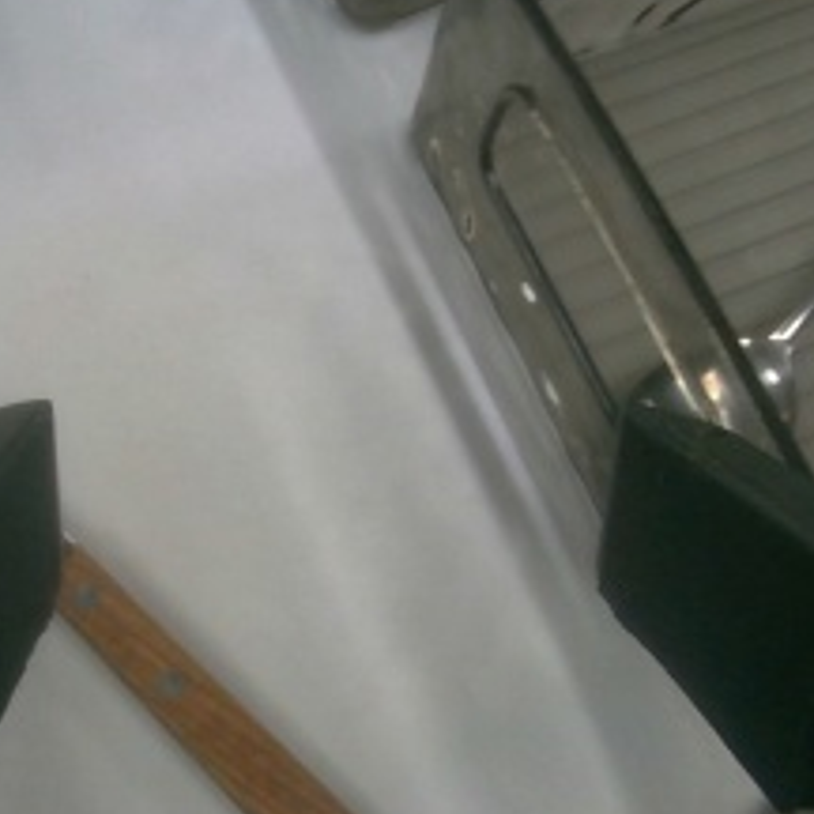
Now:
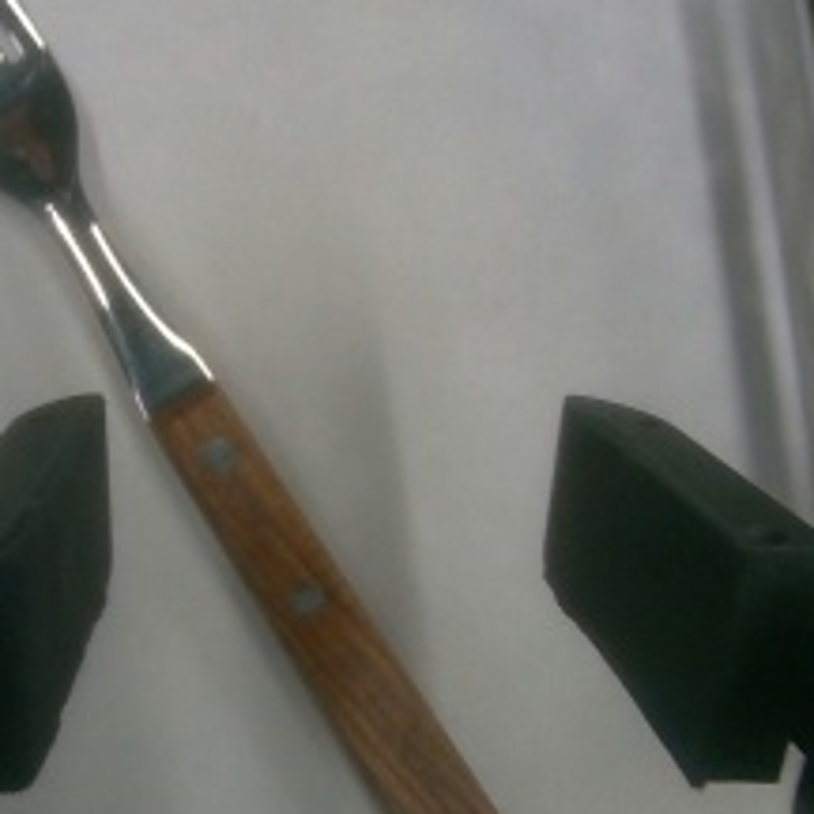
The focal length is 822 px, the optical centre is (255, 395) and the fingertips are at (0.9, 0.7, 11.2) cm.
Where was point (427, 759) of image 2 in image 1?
[290, 789]
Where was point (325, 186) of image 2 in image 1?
[136, 393]
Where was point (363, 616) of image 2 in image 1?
[216, 689]
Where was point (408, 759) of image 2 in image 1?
[275, 792]
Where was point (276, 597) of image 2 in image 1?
[148, 689]
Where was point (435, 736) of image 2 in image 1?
[293, 770]
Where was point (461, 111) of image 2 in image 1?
[218, 320]
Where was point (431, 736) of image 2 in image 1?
[289, 770]
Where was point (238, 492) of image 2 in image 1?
[103, 618]
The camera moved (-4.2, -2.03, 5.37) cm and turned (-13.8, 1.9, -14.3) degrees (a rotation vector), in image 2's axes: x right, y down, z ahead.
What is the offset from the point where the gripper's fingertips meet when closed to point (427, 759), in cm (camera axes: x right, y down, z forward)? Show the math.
Same point in image 1: (290, 789)
Lens distortion: small
With the camera's turn undone = (290, 789) rotated by (13.8, -1.9, 14.3) degrees = (194, 562)
Disparity in x = 194 - 427 = -233 px
Pixels from centre = 194 - 255 = -61 px
Depth = (focal length * move right - pixels from centre * move ahead) / disparity = (822 * (-4.2) - (-61) * 5.37) / (-233) = (-3452.4 - (-327.57)) / (-233) = -3124.83 / (-233) = 13.4 cm
Right of the camera = (x - centre x) * depth / focal length = (427 - 255) * 13.4 / 822 = 2.8 cm
Down from the camera = (y - centre y) * depth / focal length = (759 - 395) * 13.4 / 822 = 5.9 cm
From the fingertips = (right, down, depth) - fingertips = (2.8, 5.9, 13.4) - (0.9, 0.7, 11.2) = (1.9, 5.2, 2.2) cm
Would the fingertips close on that exact spot? no
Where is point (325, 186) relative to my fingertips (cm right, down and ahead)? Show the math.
Same point in image 1: (136, 393)
Lens distortion: small
With the camera's turn undone = (136, 393) rotated by (13.8, -1.9, 14.3) degrees = (133, 158)
Disparity in x = 133 - 325 = -192 px
Pixels from centre = 133 - 255 = -122 px
Depth = (focal length * move right - pixels from centre * move ahead) / disparity = (822 * (-4.2) - (-122) * 5.37) / (-192) = (-3452.4 - (-655.14)) / (-192) = -2797.26 / (-192) = 14.6 cm
Right of the camera = (x - centre x) * depth / focal length = (325 - 255) * 14.6 / 822 = 1.2 cm
Down from the camera = (y - centre y) * depth / focal length = (186 - 395) * 14.6 / 822 = -3.7 cm
From the fingertips = (right, down, depth) - fingertips = (1.2, -3.7, 14.6) - (0.9, 0.7, 11.2) = (0.3, -4.4, 3.4) cm
Would the fingertips close on that exact spot? no
